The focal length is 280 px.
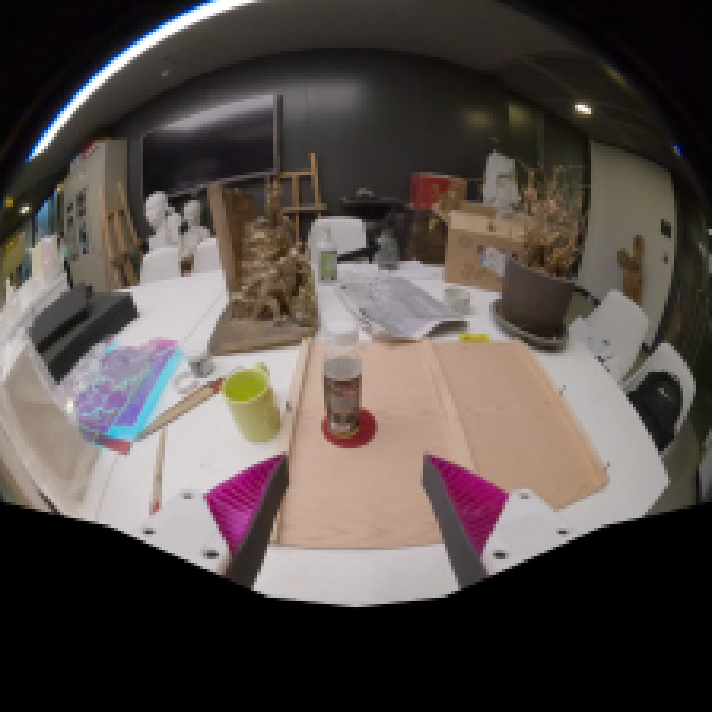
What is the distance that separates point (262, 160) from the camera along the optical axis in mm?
1840

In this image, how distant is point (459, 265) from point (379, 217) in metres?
1.661

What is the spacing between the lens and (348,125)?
5.871ft

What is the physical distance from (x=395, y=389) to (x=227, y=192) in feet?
2.046

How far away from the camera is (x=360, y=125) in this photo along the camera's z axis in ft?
5.905

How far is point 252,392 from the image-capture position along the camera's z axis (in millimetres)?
438

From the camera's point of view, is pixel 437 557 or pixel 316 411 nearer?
pixel 437 557

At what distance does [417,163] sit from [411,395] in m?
2.411

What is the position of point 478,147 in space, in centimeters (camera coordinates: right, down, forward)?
(117.5, -201.4, 192.3)

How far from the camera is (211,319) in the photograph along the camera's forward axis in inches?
29.77

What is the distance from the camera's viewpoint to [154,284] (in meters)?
1.098

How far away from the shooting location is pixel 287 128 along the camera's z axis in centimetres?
174.7

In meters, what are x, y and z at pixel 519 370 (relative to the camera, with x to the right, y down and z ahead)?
(0.377, 0.037, 0.568)

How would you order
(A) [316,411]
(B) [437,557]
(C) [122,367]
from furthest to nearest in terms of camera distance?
1. (C) [122,367]
2. (A) [316,411]
3. (B) [437,557]

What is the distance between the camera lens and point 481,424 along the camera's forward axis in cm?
44.9

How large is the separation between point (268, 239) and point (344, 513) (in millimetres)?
666

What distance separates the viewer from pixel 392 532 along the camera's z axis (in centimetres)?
30.2

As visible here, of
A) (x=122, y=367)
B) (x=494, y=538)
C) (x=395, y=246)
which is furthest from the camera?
(x=395, y=246)

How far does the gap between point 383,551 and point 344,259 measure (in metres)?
1.798

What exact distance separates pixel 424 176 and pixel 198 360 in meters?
2.011

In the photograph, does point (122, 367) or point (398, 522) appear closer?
point (398, 522)

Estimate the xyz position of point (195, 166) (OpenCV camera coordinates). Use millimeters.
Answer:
(-1476, -1708, 1732)

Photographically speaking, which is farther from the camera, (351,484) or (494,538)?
(351,484)
